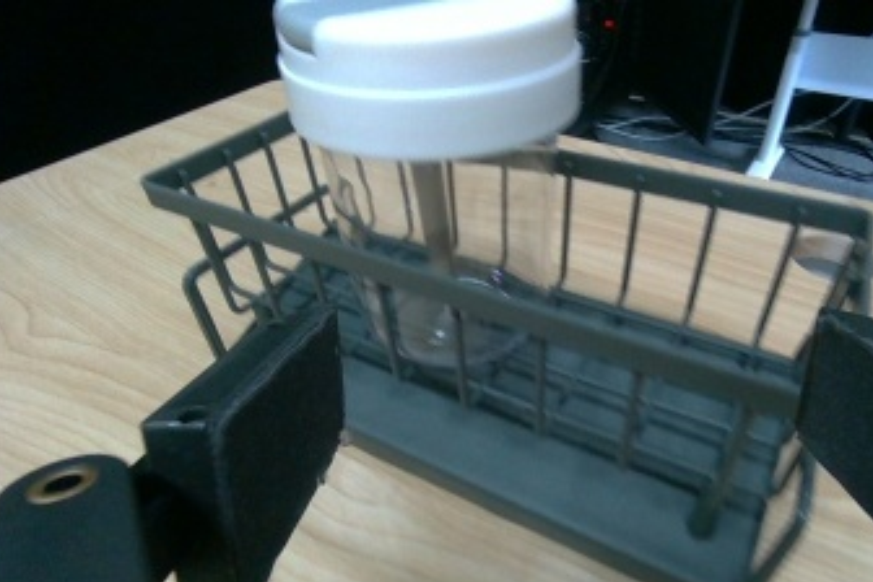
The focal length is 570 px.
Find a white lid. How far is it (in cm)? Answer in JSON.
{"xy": [427, 79], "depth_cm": 12.8}
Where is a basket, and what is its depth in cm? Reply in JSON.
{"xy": [601, 422], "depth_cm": 20.7}
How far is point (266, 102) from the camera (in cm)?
54.4
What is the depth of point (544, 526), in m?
0.198
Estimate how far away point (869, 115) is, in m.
1.728
